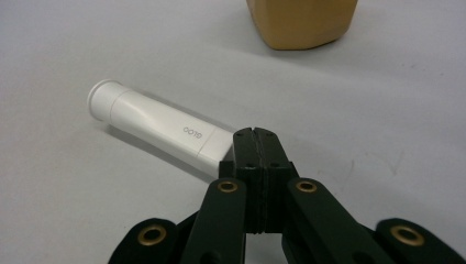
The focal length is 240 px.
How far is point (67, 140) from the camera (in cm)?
14.8
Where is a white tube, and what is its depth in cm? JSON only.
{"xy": [188, 138], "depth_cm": 11.8}
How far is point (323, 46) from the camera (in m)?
0.165
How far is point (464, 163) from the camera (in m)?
0.109
